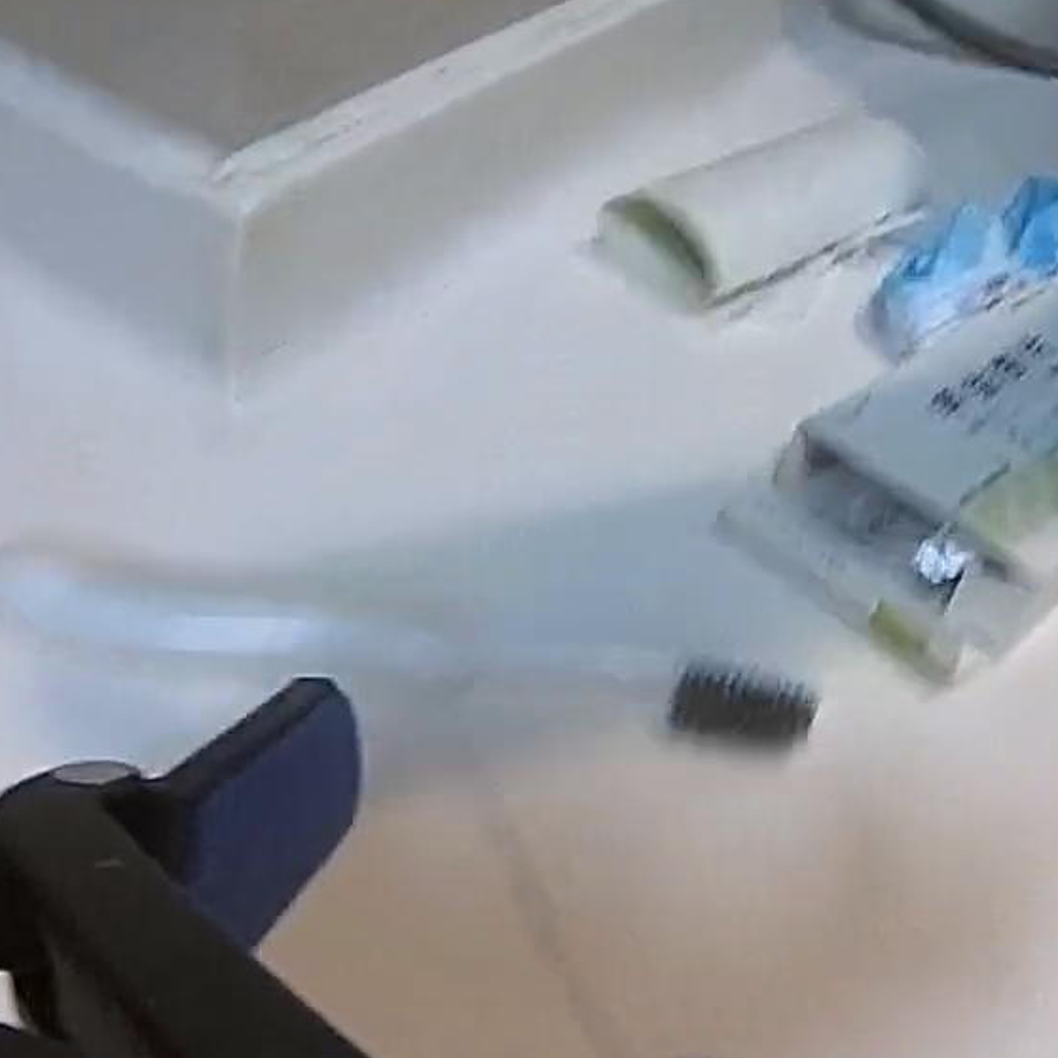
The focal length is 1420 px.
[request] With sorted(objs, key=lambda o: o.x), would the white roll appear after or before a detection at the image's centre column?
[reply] after
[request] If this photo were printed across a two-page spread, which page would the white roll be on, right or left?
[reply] right
